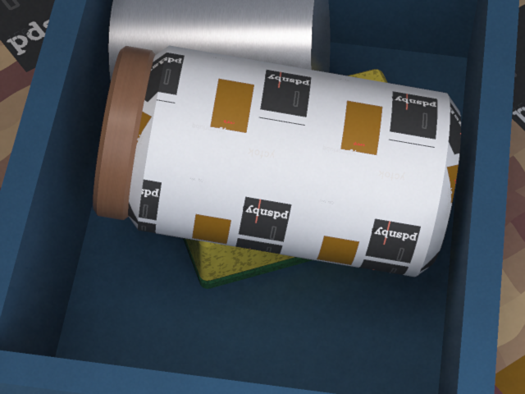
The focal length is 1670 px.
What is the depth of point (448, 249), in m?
0.793
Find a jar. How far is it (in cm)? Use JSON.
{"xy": [278, 158], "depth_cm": 67.4}
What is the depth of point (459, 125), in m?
0.693
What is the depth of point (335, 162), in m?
0.675
